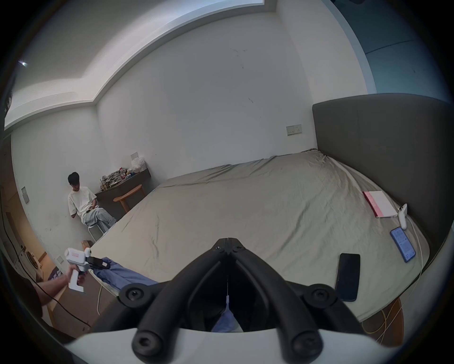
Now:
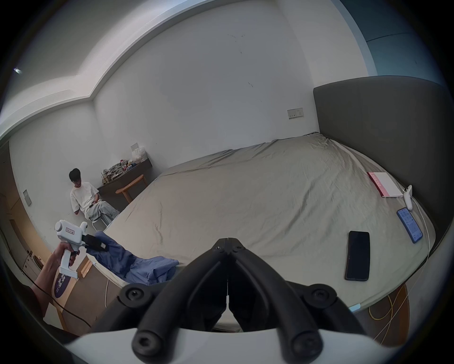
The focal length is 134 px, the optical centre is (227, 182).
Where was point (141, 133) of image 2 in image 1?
[141, 143]
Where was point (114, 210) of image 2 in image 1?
[111, 217]
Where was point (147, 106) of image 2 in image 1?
[148, 117]
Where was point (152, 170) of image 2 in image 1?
[150, 180]
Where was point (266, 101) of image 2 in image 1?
[266, 118]
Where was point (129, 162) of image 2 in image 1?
[128, 171]
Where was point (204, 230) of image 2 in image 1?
[200, 247]
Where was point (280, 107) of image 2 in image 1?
[279, 123]
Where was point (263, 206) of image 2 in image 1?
[257, 226]
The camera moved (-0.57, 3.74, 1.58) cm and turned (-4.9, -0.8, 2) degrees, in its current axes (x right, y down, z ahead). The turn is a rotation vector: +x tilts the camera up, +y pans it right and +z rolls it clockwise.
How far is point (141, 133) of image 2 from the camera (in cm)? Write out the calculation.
Match in image 1: (141, 143)
Lens distortion: too large to triangulate
Estimated depth ~ 159.6 cm
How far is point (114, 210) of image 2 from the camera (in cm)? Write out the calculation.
Match in image 1: (111, 217)
Lens distortion: too large to triangulate
Estimated depth ~ 125.7 cm
